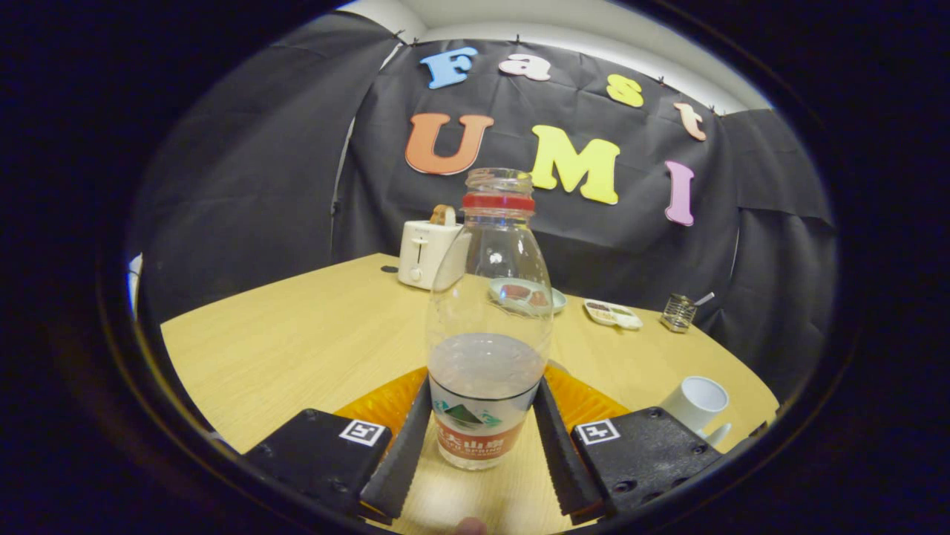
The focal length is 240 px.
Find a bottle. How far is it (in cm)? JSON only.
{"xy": [490, 303], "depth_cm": 9.4}
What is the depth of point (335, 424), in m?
0.061
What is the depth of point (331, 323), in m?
0.331
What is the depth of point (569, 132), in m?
0.720
